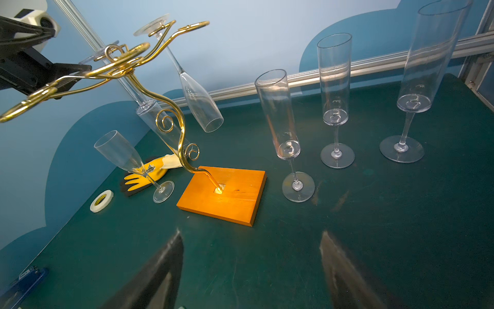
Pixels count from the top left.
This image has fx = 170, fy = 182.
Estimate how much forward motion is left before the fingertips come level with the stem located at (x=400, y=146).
26.2 centimeters.
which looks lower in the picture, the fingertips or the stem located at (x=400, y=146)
The fingertips.
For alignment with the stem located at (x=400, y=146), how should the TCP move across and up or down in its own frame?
Right: 31.7 centimeters, then down: 7.8 centimeters.
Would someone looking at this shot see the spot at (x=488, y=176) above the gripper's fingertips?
Yes.
